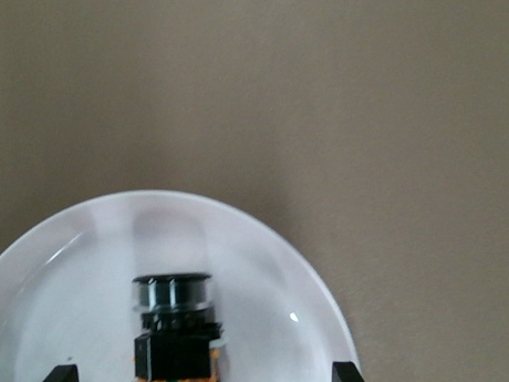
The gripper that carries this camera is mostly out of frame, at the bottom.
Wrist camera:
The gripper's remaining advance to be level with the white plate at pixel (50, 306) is 41 millimeters.
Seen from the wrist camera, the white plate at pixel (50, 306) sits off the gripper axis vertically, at 12 millimeters up.
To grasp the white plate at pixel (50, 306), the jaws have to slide left.
